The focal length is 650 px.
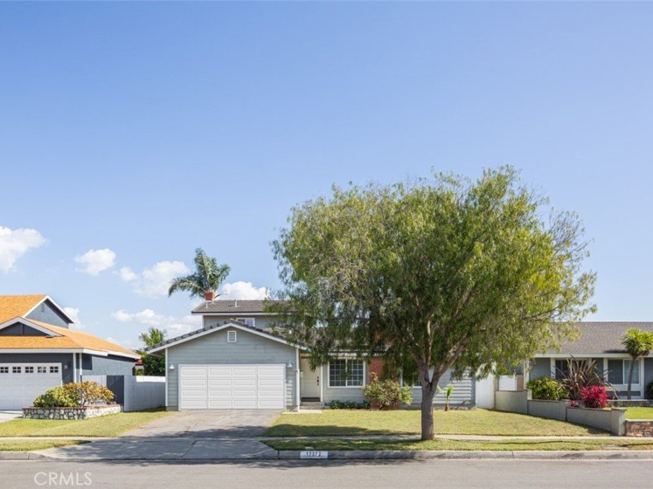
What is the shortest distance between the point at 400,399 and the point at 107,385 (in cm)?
1325

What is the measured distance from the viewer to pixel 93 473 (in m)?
14.1

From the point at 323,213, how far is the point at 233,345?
11964 mm

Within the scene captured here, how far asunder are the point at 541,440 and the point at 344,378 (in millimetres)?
6029

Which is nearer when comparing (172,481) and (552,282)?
(172,481)

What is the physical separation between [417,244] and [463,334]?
2807 millimetres

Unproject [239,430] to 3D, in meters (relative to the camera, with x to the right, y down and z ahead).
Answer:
(-2.93, 6.22, 21.72)

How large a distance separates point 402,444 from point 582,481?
5455 millimetres

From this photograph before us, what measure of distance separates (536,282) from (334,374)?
49.0 feet

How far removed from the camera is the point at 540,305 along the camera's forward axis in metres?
17.2

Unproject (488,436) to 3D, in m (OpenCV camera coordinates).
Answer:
(5.03, 5.97, 20.31)

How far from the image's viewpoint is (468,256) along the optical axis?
16.6m

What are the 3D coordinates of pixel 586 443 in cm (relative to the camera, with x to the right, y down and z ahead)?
(728, 558, 1836)

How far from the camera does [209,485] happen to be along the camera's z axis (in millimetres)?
12728

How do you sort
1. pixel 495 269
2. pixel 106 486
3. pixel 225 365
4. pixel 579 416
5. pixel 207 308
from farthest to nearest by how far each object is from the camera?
pixel 207 308
pixel 225 365
pixel 579 416
pixel 495 269
pixel 106 486

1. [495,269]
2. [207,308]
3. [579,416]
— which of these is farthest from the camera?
[207,308]

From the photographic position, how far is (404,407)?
2928 cm

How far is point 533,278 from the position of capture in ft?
54.7

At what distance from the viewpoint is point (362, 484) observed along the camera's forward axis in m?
13.1

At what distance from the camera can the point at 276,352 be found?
28.5m

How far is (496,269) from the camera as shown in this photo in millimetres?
16371

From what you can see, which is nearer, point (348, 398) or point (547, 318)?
point (547, 318)
